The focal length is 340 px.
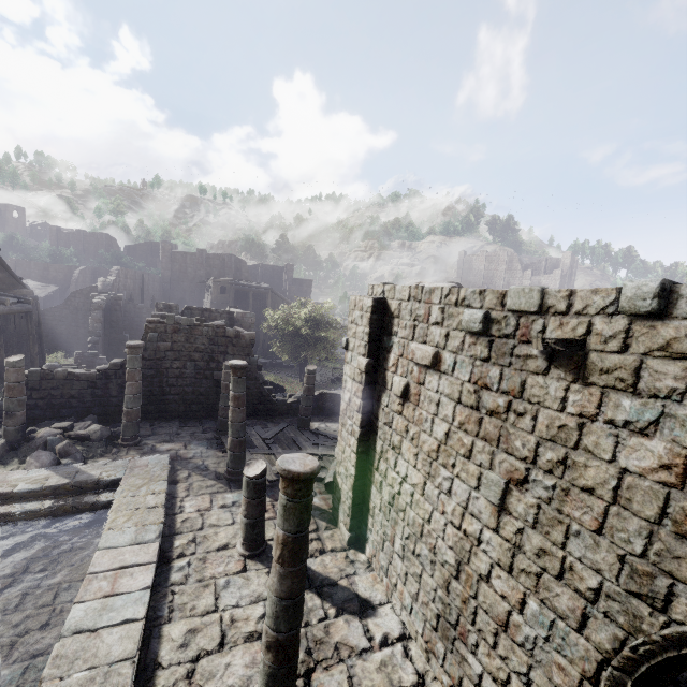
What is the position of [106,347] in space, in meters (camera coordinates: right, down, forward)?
(-19.43, 0.31, 28.20)

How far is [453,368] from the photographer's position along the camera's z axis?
20.3ft

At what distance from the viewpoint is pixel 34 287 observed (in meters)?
45.8

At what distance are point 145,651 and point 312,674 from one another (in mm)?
2896

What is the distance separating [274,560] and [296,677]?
196 cm

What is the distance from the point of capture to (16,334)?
2455 cm

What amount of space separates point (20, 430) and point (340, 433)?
37.0 ft

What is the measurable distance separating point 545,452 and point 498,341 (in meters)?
1.69

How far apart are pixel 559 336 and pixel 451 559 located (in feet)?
13.8

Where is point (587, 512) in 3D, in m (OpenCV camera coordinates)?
(2.87, 1.99, 4.04)

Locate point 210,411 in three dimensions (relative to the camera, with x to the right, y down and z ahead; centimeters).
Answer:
(-652, 335, 1689)

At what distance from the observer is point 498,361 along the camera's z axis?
210 inches

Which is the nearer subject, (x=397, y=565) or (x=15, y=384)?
(x=397, y=565)

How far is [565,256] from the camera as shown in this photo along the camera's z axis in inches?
2591

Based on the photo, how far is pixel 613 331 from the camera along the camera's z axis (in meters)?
3.92

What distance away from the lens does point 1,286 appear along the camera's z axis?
76.1 feet

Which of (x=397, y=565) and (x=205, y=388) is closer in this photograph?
(x=397, y=565)

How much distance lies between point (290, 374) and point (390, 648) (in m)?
32.7

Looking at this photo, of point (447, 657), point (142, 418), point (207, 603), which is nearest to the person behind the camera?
point (447, 657)

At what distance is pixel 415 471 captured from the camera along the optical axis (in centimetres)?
695

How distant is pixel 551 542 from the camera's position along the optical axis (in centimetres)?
441

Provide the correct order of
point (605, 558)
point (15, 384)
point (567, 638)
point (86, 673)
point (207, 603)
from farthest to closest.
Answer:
point (15, 384), point (207, 603), point (86, 673), point (567, 638), point (605, 558)

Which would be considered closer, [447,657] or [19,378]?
[447,657]
